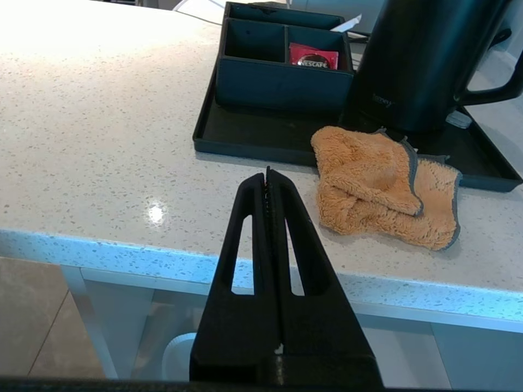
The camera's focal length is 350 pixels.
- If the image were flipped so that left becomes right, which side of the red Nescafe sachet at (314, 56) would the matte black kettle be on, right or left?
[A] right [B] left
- [B]
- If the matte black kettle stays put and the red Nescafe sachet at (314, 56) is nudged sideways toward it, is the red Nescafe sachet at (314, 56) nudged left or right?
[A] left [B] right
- [B]
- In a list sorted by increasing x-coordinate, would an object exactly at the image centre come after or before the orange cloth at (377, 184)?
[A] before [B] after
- [A]
